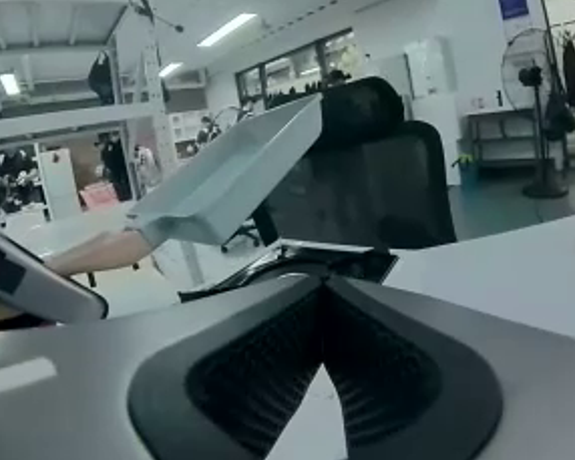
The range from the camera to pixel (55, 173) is 4.4 meters.
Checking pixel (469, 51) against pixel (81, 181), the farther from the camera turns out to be pixel (81, 181).
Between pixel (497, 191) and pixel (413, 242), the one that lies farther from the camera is pixel (497, 191).
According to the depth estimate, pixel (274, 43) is 4.0 meters from the camera.
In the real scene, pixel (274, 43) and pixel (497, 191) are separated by 3.7 meters, point to point.
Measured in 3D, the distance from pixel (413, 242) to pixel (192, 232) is 0.6 meters.
